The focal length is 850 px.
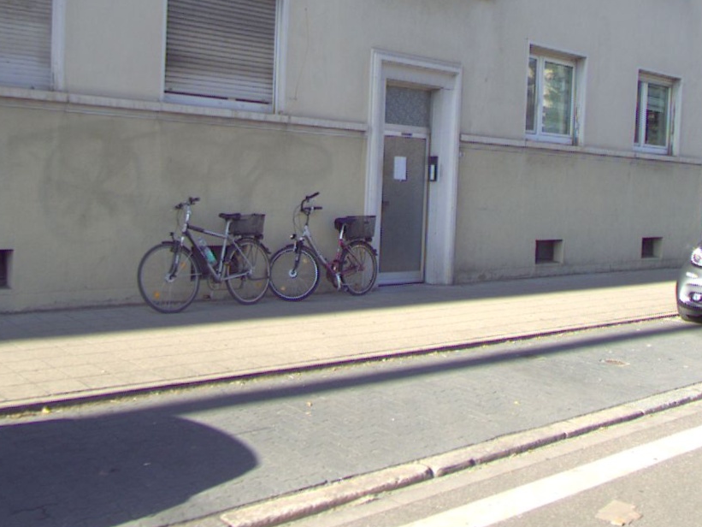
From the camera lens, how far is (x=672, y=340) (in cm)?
922

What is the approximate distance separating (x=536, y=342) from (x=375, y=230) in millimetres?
2902

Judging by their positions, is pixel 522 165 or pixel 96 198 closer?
pixel 96 198

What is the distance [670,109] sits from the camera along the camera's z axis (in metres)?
16.8

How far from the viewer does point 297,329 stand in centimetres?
805

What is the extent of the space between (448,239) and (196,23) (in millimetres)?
4840

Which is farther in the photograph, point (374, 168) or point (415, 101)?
point (415, 101)

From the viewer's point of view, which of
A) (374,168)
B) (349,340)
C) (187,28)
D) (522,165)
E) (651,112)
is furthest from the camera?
(651,112)

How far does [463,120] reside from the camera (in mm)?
12162

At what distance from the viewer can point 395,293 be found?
1060 centimetres

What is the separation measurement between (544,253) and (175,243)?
7.36m

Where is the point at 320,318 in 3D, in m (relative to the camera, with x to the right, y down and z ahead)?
(-0.33, 0.53, 8.56)

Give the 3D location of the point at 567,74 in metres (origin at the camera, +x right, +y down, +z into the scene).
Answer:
(3.55, -3.02, 14.36)

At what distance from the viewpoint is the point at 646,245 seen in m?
16.0

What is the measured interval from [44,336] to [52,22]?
307 centimetres

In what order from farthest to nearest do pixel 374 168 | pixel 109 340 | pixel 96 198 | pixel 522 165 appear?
pixel 522 165, pixel 374 168, pixel 96 198, pixel 109 340

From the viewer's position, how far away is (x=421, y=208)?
40.4 feet

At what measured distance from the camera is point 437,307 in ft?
31.9

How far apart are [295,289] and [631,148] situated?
25.6 ft

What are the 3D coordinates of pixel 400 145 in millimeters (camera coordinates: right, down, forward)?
(715, -1682, 12669)

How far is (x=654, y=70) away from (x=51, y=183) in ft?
39.2

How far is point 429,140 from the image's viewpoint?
1196cm

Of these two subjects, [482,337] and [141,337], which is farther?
[482,337]
